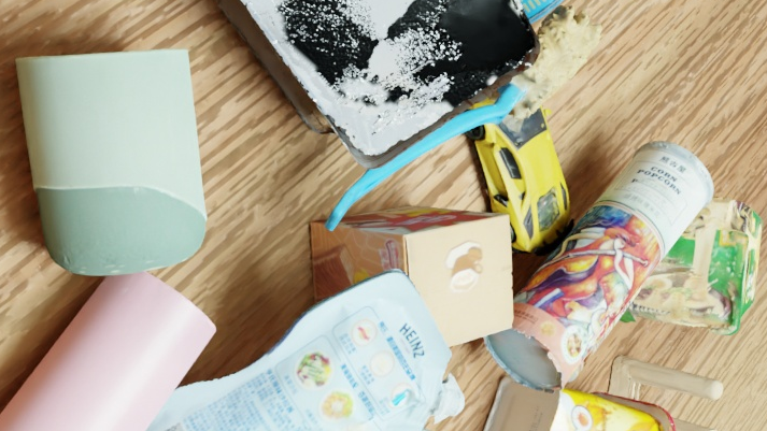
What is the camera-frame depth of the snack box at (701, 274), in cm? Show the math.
Edges: (747, 205), (673, 325)
Physical span parallel to the image plane ≈ 12.4 cm
Apparent span = √((747 − 673)² + (325 − 205)²) = 141 px
Focal length ≈ 990 px
Depth = focal length × physical span / apparent span = 990 × 12.4 / 141 = 87.1 cm
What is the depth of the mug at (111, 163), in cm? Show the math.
Edges: (111, 52), (111, 276)
Physical span parallel to the image plane ≈ 11.6 cm
Apparent span = 276 − 52 = 224 px
Depth = focal length × physical span / apparent span = 990 × 11.6 / 224 = 51.3 cm
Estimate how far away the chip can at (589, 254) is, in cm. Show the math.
Edges: (690, 151), (514, 380)
Physical span parallel to the image plane ≈ 21.7 cm
Apparent span = √((690 − 514)² + (380 − 151)²) = 289 px
Depth = focal length × physical span / apparent span = 990 × 21.7 / 289 = 74.3 cm
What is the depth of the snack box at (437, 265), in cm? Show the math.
Edges: (313, 276), (512, 276)
Physical span parallel to the image plane ≈ 12.9 cm
Apparent span = 512 − 313 = 199 px
Depth = focal length × physical span / apparent span = 990 × 12.9 / 199 = 64.2 cm
